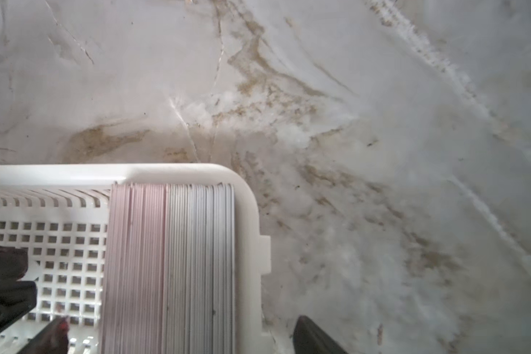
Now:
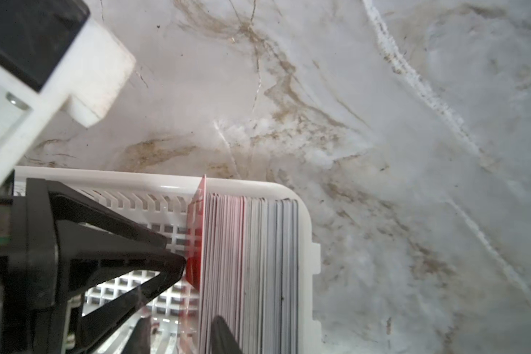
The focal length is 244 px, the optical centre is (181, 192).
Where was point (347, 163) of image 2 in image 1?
[327, 139]
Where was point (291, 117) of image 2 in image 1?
[259, 88]
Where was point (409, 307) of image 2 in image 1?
[405, 311]
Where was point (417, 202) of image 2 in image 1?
[413, 182]
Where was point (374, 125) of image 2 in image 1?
[359, 91]
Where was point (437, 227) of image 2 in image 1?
[438, 212]
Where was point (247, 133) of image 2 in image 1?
[208, 110]
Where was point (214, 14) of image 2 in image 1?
out of view
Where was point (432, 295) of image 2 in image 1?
[432, 296]
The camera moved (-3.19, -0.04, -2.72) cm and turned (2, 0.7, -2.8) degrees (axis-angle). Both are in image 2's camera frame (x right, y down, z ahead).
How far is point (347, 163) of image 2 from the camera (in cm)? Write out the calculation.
In image 1: (327, 139)
Lens distortion: small
Corrected for the turn = (327, 139) rotated by (-2, -0.7, 2.8) degrees = (324, 155)
Parallax in x = 324 - 347 = -23 px
Pixels from centre = 324 - 181 = 143 px
Depth = (focal length × move right - pixels from centre × move ahead) / parallax = (244 × (-3.19) - 143 × (-2.72)) / (-23) = (-778.36 - (-388.96)) / (-23) = -389.4 / (-23) = 16.9 cm
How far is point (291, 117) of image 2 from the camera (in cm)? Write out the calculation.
In image 1: (259, 88)
Lens distortion: small, but non-square pixels can throw off triangulation
Depth ≈ 17.8 cm
